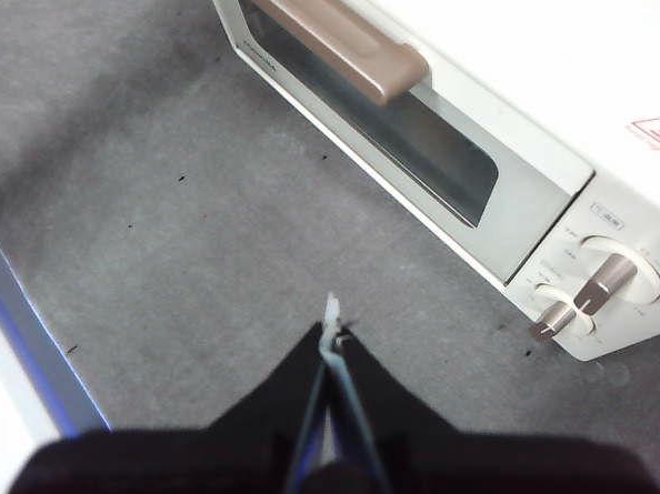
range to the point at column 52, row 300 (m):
0.39
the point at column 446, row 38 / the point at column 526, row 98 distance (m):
0.04
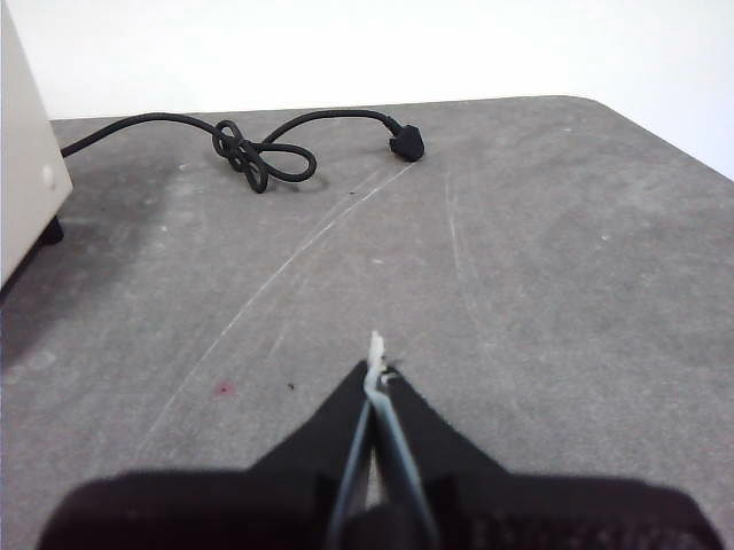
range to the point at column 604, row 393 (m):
0.27
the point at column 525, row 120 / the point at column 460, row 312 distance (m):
0.39
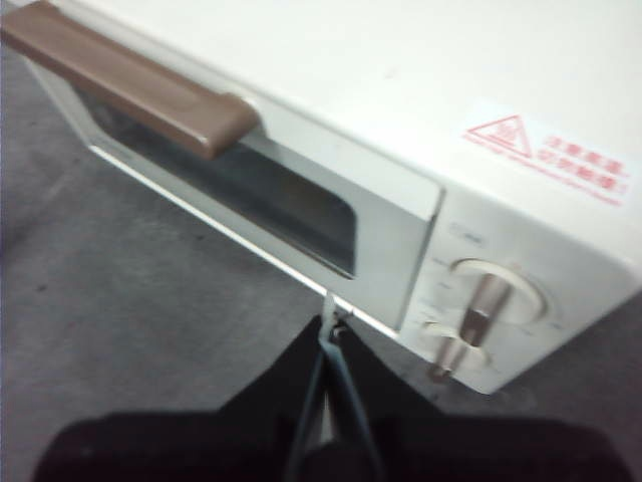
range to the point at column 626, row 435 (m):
0.28
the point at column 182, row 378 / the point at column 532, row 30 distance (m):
0.28
